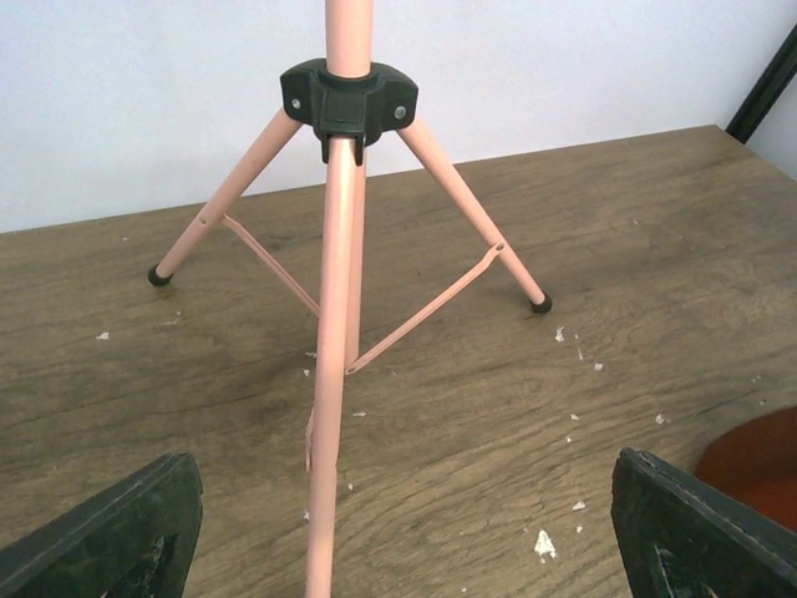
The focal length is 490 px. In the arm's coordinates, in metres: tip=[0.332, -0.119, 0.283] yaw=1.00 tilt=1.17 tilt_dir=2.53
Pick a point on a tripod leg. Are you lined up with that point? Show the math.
Tripod leg: pixel (283, 127)
Spot straight below the gripper: below the picture
Gap right in the picture: about -0.057 m
Gap up in the picture: about 0.195 m
Picture right, in the arm's axes = (cos(yaw), sin(yaw)) = (cos(1.00), sin(1.00)) = (0.540, 0.841)
Picture up, in the arm's axes = (-sin(yaw), cos(yaw)) = (-0.841, 0.540)
Move = gap right * picture right + gap up * picture up = -0.057 * (0.540, 0.841) + 0.195 * (-0.841, 0.540) = (-0.195, 0.057) m
Target = tip + move = (0.332, -0.119) + (-0.195, 0.057) = (0.137, -0.062) m
Length of the move = sqrt((-0.195)^2 + 0.057^2) = 0.203 m
Lined up (within 0.02 m)? 0.203 >= 0.02, so no
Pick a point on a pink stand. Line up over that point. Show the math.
Pink stand: pixel (353, 99)
Spot straight below the gripper: below the picture
Gap right in the picture: about -0.020 m
Gap up in the picture: about 0.161 m
Picture right, in the arm's axes = (cos(yaw), sin(yaw)) = (cos(1.00), sin(1.00)) = (0.540, 0.841)
Picture up, in the arm's axes = (-sin(yaw), cos(yaw)) = (-0.841, 0.540)
Move = gap right * picture right + gap up * picture up = -0.020 * (0.540, 0.841) + 0.161 * (-0.841, 0.540) = (-0.146, 0.070) m
Target = tip + move = (0.332, -0.119) + (-0.146, 0.070) = (0.186, -0.049) m
Length of the move = sqrt((-0.146)^2 + 0.070^2) = 0.162 m
Lined up before moving (within 0.02 m)? 0.162 >= 0.02, so no
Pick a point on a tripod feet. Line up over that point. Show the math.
Tripod feet: pixel (541, 308)
Spot straight below the gripper: below the picture
Gap right in the picture: about 0.158 m
Gap up in the picture: about 0.275 m
Picture right, in the arm's axes = (cos(yaw), sin(yaw)) = (cos(1.00), sin(1.00)) = (0.540, 0.841)
Picture up, in the arm's axes = (-sin(yaw), cos(yaw)) = (-0.841, 0.540)
Move = gap right * picture right + gap up * picture up = 0.158 * (0.540, 0.841) + 0.275 * (-0.841, 0.540) = (-0.146, 0.281) m
Target = tip + move = (0.332, -0.119) + (-0.146, 0.281) = (0.186, 0.162) m
Length of the move = sqrt((-0.146)^2 + 0.281^2) = 0.317 m
Lined up before moving (within 0.02 m)? 0.317 >= 0.02, so no
